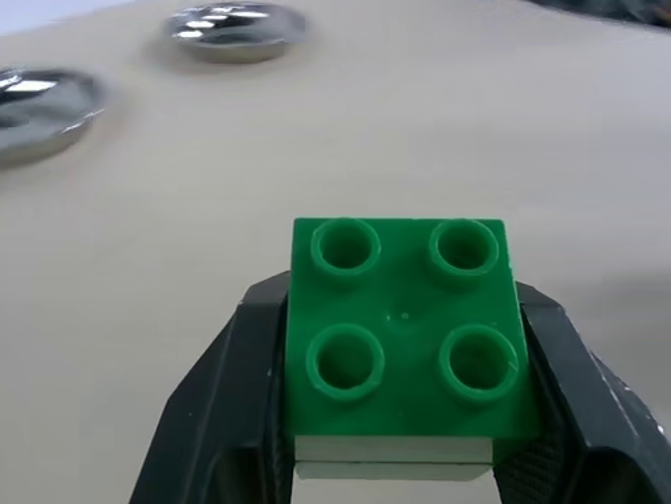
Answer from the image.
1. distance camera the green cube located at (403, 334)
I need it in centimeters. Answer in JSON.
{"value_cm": 7.1}
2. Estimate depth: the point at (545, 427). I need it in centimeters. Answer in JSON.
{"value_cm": 6.3}
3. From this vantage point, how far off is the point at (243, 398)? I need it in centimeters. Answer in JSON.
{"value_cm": 6.2}
